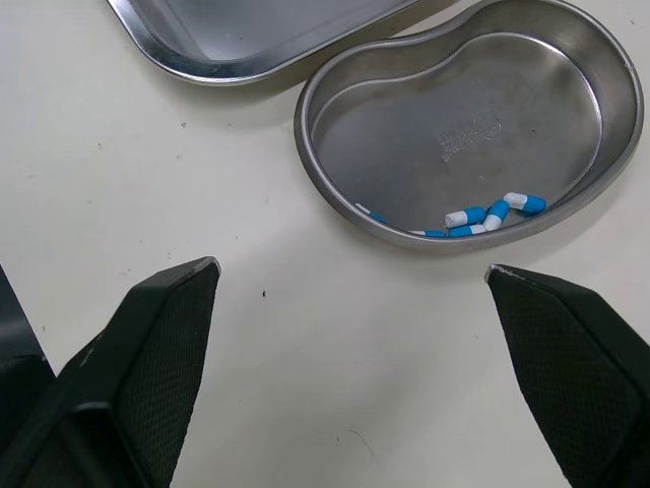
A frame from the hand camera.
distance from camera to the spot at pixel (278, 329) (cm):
17
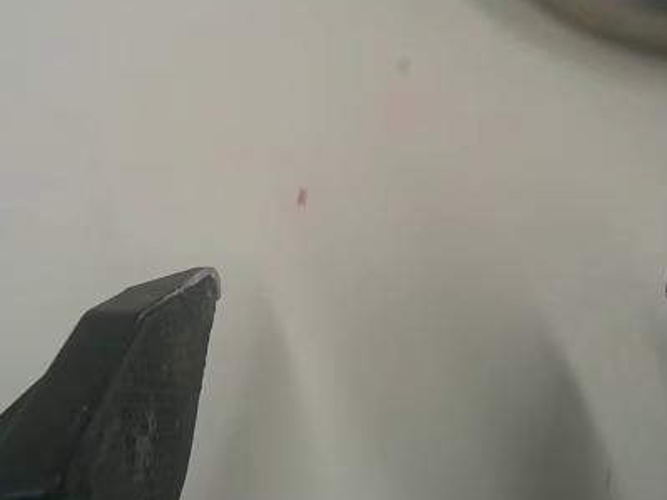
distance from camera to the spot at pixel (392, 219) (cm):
13
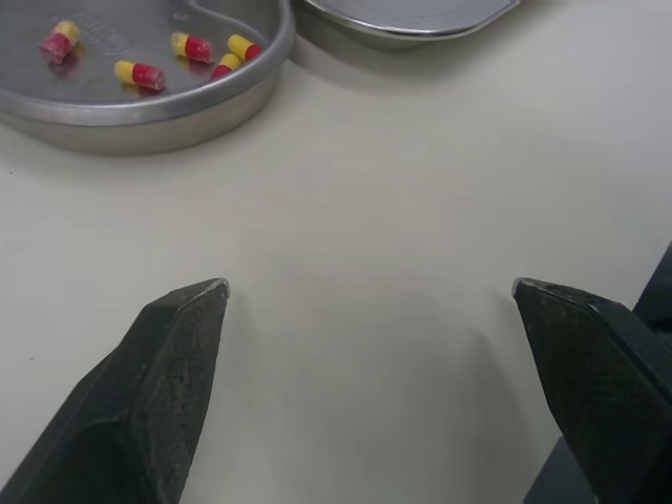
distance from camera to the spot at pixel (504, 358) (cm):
11
